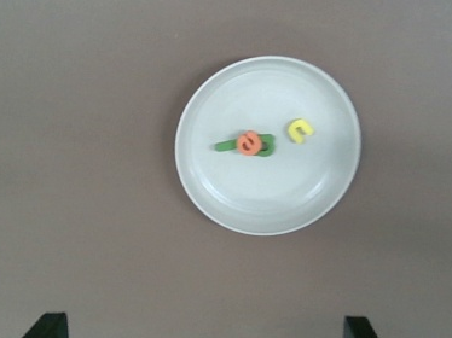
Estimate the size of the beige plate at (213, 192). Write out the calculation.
Real span ≈ 20.3 cm
Edges: (183, 187), (352, 103)
Span in the image = sqrt((352 - 183)^2 + (187 - 103)^2) = 189 px
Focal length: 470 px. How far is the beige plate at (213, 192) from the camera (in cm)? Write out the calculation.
Depth = focal length * real span / span in the image = 470 * 20.3 / 189 = 50.5 cm
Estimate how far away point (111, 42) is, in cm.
49.0
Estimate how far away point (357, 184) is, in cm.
54.2
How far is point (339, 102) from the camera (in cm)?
50.1
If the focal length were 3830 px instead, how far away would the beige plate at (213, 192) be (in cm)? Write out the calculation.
Depth = focal length * real span / span in the image = 3830 * 20.3 / 189 = 411.4 cm
